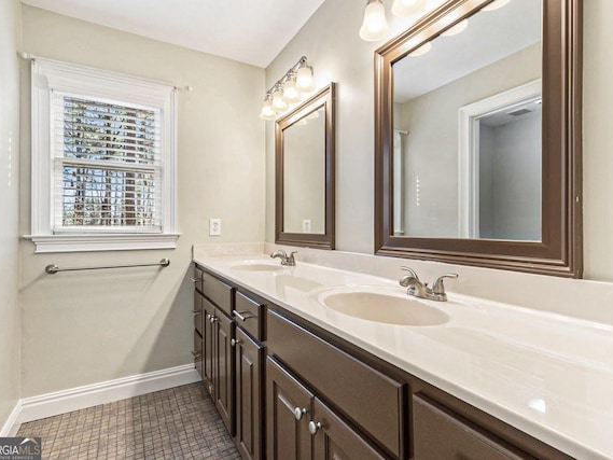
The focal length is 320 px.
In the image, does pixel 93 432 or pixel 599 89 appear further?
pixel 93 432

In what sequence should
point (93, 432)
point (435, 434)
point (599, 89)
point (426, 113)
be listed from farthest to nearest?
point (93, 432) → point (426, 113) → point (599, 89) → point (435, 434)

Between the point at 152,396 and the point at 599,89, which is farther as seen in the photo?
the point at 152,396

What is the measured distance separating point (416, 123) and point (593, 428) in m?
1.14

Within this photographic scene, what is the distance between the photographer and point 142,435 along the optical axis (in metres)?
1.72

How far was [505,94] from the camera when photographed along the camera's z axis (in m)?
0.96

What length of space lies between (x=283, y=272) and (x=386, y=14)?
1306mm

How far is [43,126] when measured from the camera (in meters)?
1.90

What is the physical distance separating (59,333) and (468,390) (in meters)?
2.34

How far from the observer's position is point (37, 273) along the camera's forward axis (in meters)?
1.92

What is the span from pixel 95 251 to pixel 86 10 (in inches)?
56.8

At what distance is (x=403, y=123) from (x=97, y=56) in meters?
1.99

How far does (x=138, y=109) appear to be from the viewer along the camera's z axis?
2.18m

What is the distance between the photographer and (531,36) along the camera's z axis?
0.87 m

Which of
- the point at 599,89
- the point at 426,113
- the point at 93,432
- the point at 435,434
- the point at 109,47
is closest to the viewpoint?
the point at 435,434

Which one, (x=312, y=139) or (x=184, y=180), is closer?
(x=312, y=139)

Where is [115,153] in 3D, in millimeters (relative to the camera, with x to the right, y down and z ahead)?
(-1237, -498, 2114)

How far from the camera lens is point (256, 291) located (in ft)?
3.92

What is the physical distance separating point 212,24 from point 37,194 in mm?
1464

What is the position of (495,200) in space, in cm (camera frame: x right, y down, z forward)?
(60, -9, 98)

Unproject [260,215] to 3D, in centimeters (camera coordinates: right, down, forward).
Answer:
(-37, -11, 257)

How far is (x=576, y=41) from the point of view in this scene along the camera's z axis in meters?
0.76

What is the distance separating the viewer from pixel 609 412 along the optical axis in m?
0.38
